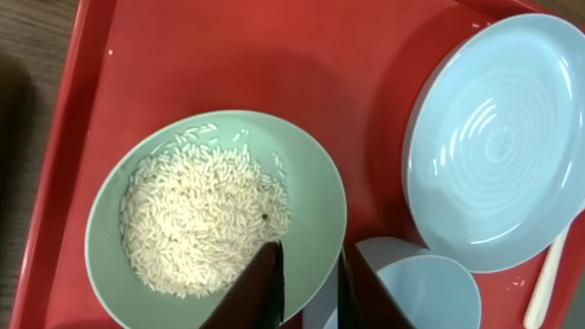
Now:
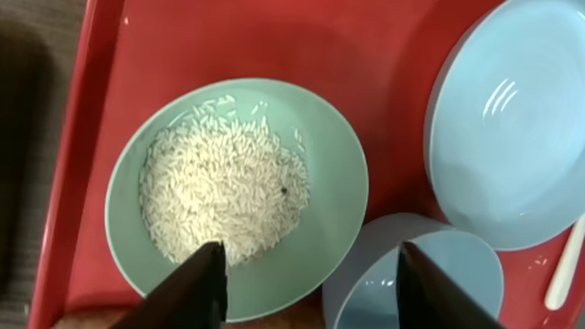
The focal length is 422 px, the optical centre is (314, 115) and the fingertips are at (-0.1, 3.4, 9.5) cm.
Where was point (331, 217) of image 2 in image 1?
[311, 242]
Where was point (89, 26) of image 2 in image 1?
[74, 57]
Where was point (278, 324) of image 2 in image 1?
out of view
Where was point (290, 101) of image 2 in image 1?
[271, 130]
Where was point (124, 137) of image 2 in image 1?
[106, 167]
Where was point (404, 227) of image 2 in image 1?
[383, 251]
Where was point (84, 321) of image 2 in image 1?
out of view
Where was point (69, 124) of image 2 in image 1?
[51, 154]
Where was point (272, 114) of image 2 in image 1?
[253, 142]
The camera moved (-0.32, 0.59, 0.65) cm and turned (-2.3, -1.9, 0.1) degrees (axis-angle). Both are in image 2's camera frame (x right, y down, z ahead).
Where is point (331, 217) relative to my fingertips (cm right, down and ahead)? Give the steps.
In image 1: (311, 242)
Lens distortion: small
Without the rotation = (311, 242) rotated by (2.3, 1.9, -0.1) degrees = (325, 224)
Parallax in y = 224 - 217 = 7 px, too small to triangulate
Estimated depth ≈ 22.8 cm
Right of the camera = (x - centre x) · depth / focal length = (331 - 314) · 22.8 / 422 = 0.9 cm
Down from the camera = (y - centre y) · depth / focal length = (217 - 115) · 22.8 / 422 = 5.5 cm
Offset = (right, down, depth) - fingertips = (0.9, 5.5, 22.8) - (-0.1, 3.4, 9.5) = (1.0, 2.1, 13.3) cm
Between the fingers? no
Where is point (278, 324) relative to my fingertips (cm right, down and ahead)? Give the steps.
In image 1: out of view, so can't triangulate
Estimated depth ≈ 23.7 cm
Right of the camera ≈ -2.0 cm
Down from the camera ≈ 11.9 cm
Offset = (right, down, depth) - fingertips = (-2.0, 11.9, 23.7) - (-0.1, 3.4, 9.5) = (-1.9, 8.5, 14.2) cm
Between the fingers? no
